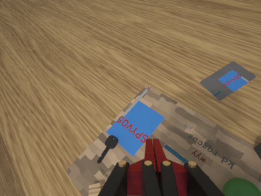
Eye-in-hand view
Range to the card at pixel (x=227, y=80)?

29.7 centimeters

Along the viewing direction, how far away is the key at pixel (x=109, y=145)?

29.1 centimeters

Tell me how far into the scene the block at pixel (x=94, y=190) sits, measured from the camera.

24.3 centimeters

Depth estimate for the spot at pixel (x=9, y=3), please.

88.6 centimeters

